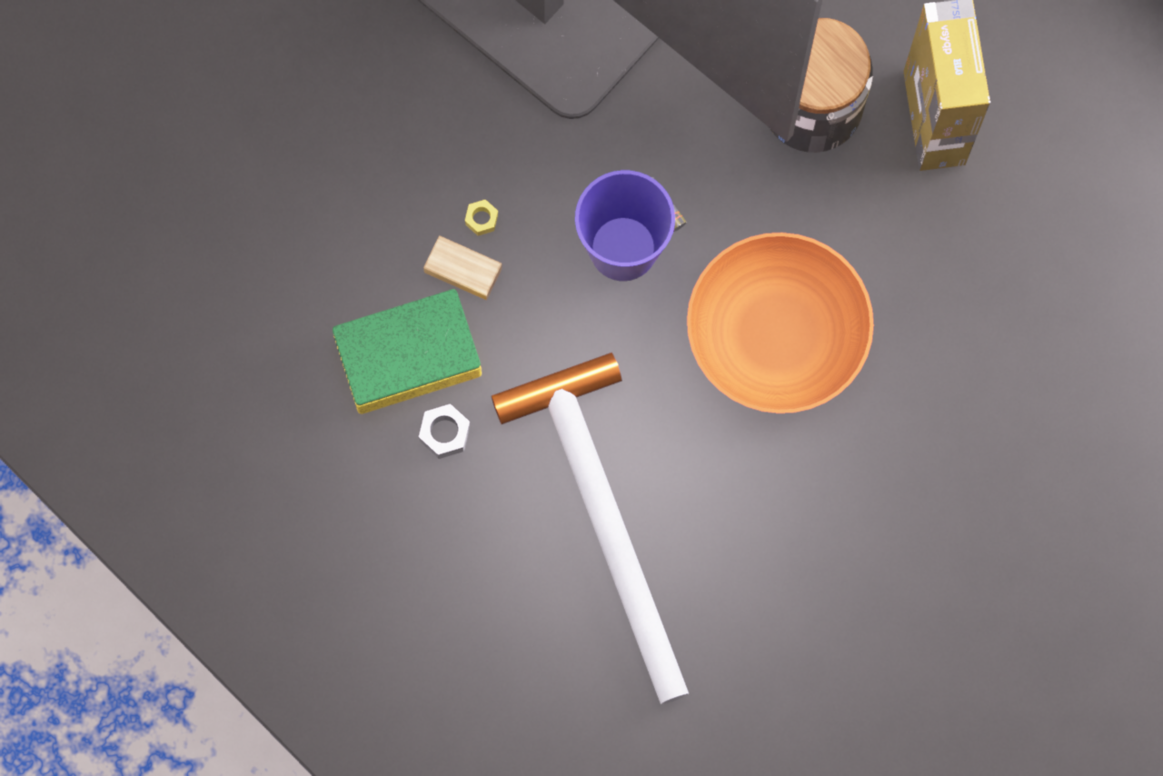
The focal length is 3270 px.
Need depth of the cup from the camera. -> It's 2.85 m away.
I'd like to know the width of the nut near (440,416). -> Maybe 0.04 m.
